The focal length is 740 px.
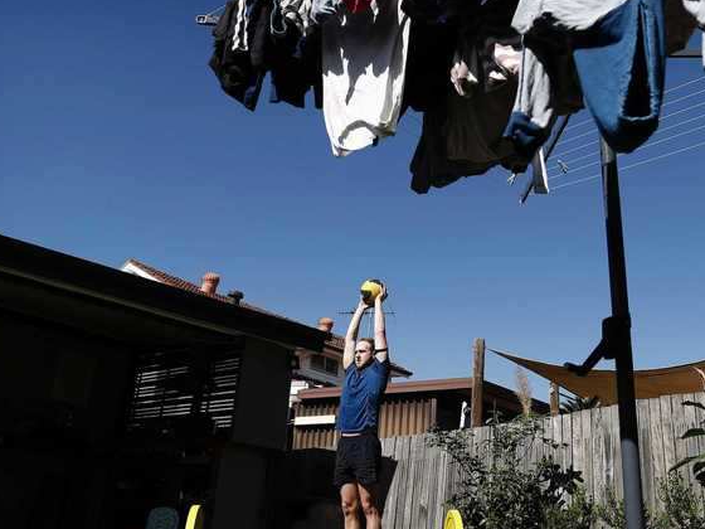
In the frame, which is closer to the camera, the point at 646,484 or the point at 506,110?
the point at 506,110

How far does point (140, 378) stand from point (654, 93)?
7.81 m

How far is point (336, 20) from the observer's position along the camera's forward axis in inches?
142

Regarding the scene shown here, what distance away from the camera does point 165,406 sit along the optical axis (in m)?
8.46

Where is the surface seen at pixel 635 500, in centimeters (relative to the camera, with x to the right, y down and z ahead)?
(94, 79, 242)

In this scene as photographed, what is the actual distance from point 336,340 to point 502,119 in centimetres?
1835

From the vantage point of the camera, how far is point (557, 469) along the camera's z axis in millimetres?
6161

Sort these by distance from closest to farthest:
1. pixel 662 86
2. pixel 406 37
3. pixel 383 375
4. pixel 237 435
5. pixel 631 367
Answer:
pixel 662 86 → pixel 631 367 → pixel 406 37 → pixel 383 375 → pixel 237 435

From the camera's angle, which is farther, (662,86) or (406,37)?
(406,37)

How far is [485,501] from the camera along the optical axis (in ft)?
20.0

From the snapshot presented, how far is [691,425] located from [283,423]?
168 inches

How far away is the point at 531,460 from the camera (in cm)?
666

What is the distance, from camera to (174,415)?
8373 millimetres

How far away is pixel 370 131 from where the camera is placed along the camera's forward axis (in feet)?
11.3

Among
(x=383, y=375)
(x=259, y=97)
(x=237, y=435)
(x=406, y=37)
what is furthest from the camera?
(x=237, y=435)

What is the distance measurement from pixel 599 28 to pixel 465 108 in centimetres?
118

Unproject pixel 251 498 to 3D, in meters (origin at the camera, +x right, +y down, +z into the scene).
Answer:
(-1.05, 2.43, 7.72)

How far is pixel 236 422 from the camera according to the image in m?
7.63

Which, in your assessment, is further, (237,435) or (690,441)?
(237,435)

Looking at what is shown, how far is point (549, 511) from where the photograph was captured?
18.9ft

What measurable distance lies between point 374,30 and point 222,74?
37.3 inches

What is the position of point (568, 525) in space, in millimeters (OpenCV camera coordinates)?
(1689, 2044, 5701)

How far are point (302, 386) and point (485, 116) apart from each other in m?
23.1
